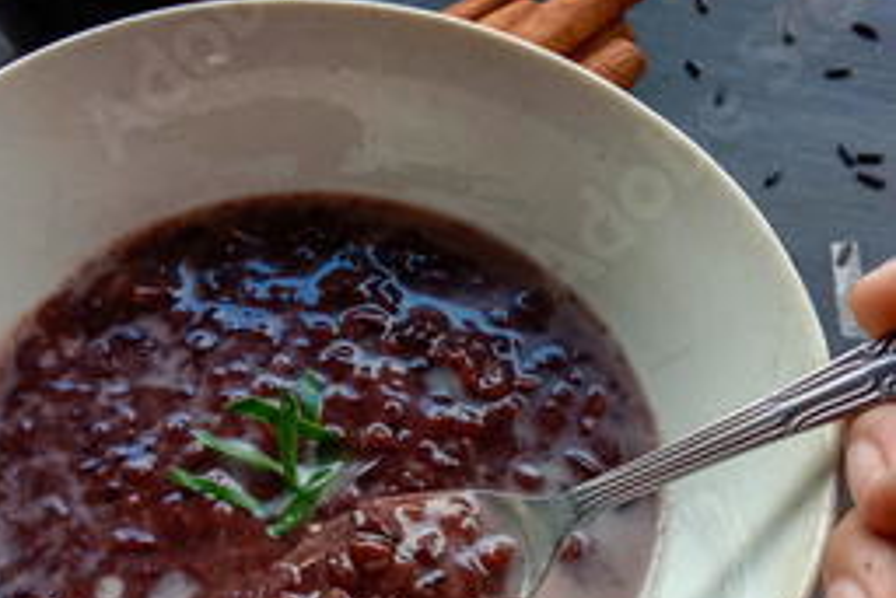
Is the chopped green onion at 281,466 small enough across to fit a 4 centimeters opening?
Yes.
